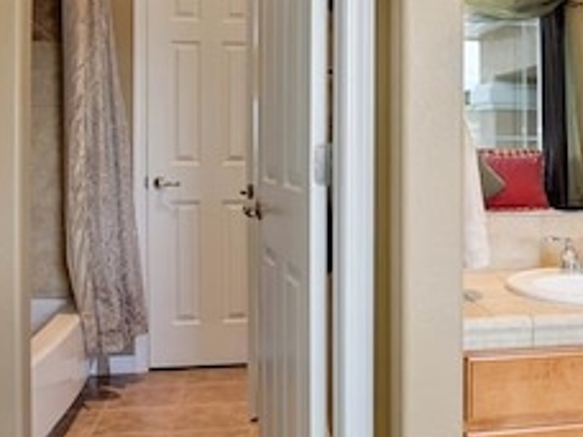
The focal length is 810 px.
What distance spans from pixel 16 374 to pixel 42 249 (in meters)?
1.47

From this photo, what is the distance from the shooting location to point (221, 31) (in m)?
4.26

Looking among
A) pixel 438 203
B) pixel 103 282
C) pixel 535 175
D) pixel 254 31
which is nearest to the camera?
pixel 438 203

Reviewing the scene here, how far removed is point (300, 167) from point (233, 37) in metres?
2.53

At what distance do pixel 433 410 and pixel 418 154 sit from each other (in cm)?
49

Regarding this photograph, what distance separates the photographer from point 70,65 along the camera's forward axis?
3.85m

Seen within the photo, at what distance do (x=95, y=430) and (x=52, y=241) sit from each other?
97 centimetres

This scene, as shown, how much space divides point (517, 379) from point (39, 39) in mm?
3059

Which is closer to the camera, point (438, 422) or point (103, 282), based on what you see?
point (438, 422)

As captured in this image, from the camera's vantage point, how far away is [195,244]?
435 centimetres

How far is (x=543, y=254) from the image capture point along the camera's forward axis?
7.06ft

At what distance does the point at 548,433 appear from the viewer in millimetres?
1643

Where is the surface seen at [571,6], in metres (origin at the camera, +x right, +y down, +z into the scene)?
(0.81, -0.61, 2.21)

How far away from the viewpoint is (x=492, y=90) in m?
2.18

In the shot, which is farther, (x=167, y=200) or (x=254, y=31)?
(x=167, y=200)

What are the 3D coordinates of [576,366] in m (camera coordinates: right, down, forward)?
(0.59, 0.31, 1.64)

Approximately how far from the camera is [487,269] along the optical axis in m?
2.11

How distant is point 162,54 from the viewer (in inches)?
168

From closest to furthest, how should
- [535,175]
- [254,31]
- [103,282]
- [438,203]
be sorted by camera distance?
[438,203] → [535,175] → [254,31] → [103,282]

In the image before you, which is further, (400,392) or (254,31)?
(254,31)

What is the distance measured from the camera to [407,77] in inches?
59.8

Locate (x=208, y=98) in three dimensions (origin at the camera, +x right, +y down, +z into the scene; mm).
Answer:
(-410, -633, 4299)

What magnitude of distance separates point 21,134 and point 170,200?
1.70 m
